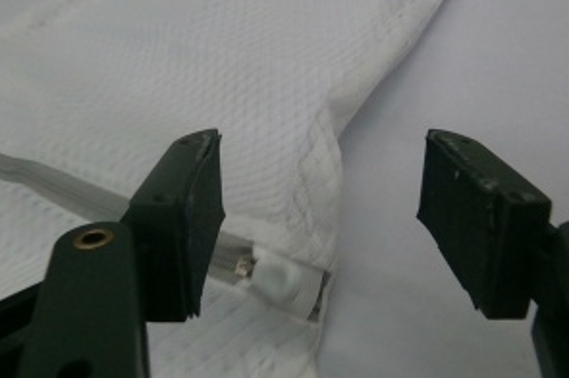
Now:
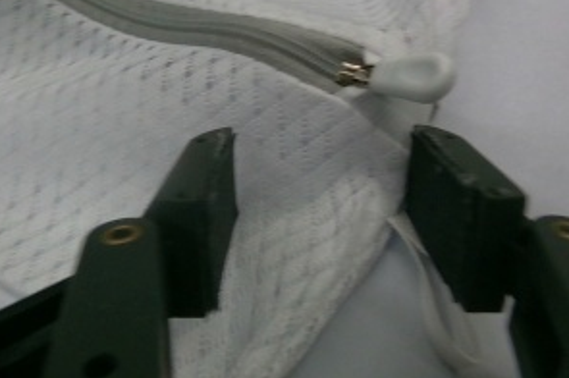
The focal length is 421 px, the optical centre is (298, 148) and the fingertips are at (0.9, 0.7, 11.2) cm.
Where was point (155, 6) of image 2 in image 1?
[112, 197]
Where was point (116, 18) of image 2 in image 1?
[85, 208]
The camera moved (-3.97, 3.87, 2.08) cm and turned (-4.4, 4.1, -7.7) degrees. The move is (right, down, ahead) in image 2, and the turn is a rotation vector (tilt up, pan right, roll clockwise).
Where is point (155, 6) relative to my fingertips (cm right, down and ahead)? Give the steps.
Match in image 1: (112, 197)
Lens distortion: small
Corrected for the turn = (112, 197) rotated by (4.4, -4.1, 7.7) degrees = (73, 138)
Parallax in y = 138 - 6 = 132 px
Pixels from centre = 138 - 148 = -10 px
Depth = (focal length * move down - pixels from centre * move ahead) / parallax = (421 * 3.87 - (-10) * 2.08) / 132 = (1629.27 - (-20.8)) / 132 = 1650.07 / 132 = 12.5 cm
Right of the camera = (x - centre x) * depth / focal length = (155 - 298) * 12.5 / 421 = -4.2 cm
Down from the camera = (y - centre y) * depth / focal length = (6 - 148) * 12.5 / 421 = -4.2 cm
From the fingertips = (right, down, depth) - fingertips = (-4.2, -4.2, 12.5) - (0.9, 0.7, 11.2) = (-5.1, -4.9, 1.3) cm
Is that point where the fingertips would close? no
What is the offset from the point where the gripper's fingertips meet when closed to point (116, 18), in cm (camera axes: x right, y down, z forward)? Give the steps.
Match in image 1: (85, 208)
Lens distortion: small
Corrected for the turn = (85, 208) rotated by (4.4, -4.1, 7.7) degrees = (43, 145)
Parallax in y = 145 - 18 = 127 px
Pixels from centre = 145 - 148 = -3 px
Depth = (focal length * move down - pixels from centre * move ahead) / parallax = (421 * 3.87 - (-3) * 2.08) / 127 = (1629.27 - (-6.24)) / 127 = 1635.51 / 127 = 12.9 cm
Right of the camera = (x - centre x) * depth / focal length = (116 - 298) * 12.9 / 421 = -5.6 cm
Down from the camera = (y - centre y) * depth / focal length = (18 - 148) * 12.9 / 421 = -4.0 cm
From the fingertips = (right, down, depth) - fingertips = (-5.6, -4.0, 12.9) - (0.9, 0.7, 11.2) = (-6.5, -4.7, 1.7) cm
Is that point where the fingertips would close? no
